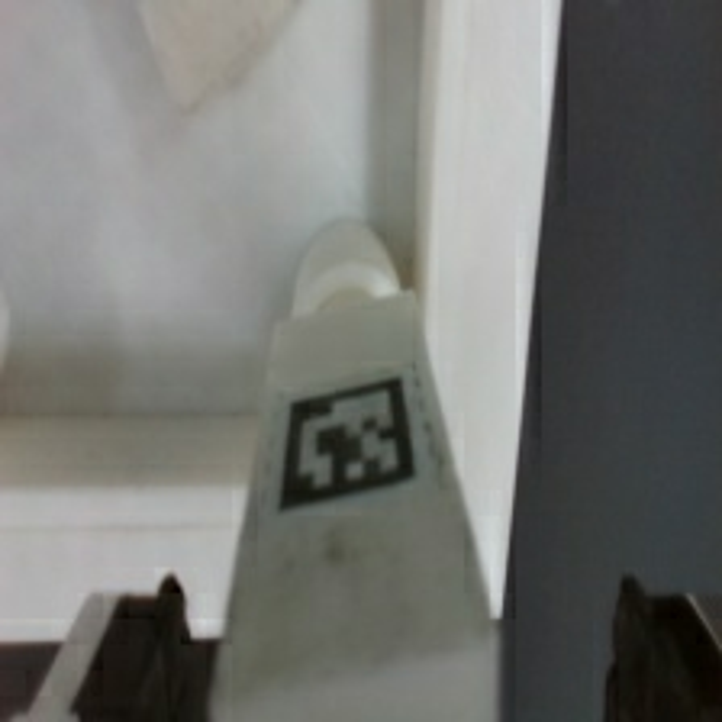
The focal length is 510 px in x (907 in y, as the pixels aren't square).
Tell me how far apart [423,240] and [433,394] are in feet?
0.162

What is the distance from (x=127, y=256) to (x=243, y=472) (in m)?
0.048

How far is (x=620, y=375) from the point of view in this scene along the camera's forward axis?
0.545 ft

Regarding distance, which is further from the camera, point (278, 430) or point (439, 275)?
point (439, 275)

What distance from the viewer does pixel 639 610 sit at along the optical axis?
7.6cm

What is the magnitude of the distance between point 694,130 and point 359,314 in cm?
11.3

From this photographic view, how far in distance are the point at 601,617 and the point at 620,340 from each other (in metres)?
0.061

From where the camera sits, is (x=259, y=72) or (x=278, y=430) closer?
(x=278, y=430)

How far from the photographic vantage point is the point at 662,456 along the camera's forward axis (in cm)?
17.4

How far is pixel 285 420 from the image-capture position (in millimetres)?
87

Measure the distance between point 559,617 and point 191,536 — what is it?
0.129 metres

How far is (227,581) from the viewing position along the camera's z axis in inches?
5.44

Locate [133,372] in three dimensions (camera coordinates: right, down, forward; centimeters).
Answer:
(-6.8, 0.3, 15.0)

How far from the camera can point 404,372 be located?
3.57 inches

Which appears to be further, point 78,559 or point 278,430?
point 78,559

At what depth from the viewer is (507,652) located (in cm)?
18.7

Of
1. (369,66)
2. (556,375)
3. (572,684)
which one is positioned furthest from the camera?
(572,684)

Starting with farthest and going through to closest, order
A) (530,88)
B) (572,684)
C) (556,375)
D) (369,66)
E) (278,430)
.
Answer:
(572,684), (556,375), (369,66), (530,88), (278,430)

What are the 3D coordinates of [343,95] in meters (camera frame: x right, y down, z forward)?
(-0.006, -0.040, 0.138)

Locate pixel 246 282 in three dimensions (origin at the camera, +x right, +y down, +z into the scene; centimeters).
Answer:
(-3.5, -1.2, 14.7)

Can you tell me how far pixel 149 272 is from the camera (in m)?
0.145

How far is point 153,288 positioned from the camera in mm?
146

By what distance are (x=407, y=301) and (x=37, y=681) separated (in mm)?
156
